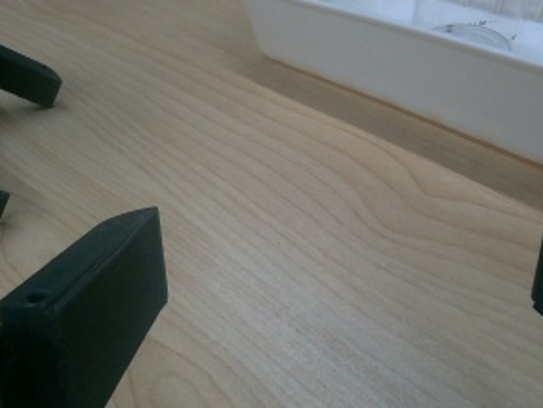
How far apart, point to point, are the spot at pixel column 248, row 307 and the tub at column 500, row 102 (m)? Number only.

0.123

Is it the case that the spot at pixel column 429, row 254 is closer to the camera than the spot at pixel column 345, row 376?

no

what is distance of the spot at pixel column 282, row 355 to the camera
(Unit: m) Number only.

0.136

